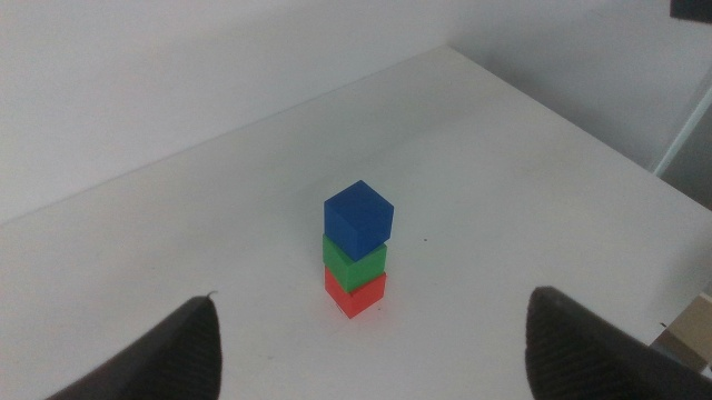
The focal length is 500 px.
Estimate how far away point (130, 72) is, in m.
0.644
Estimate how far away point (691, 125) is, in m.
0.809
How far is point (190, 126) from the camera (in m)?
0.753
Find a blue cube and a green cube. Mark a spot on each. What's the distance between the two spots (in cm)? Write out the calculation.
Blue cube: pixel (357, 210), depth: about 48.2 cm
Green cube: pixel (354, 272), depth: about 52.2 cm
Offset across the image: about 6.6 cm
Depth offset = 52.2 - 48.2 = 4.0 cm
Distance = sqrt(offset across the image^2 + depth offset^2) = sqrt(6.6^2 + 4.0^2) = 7.7 cm
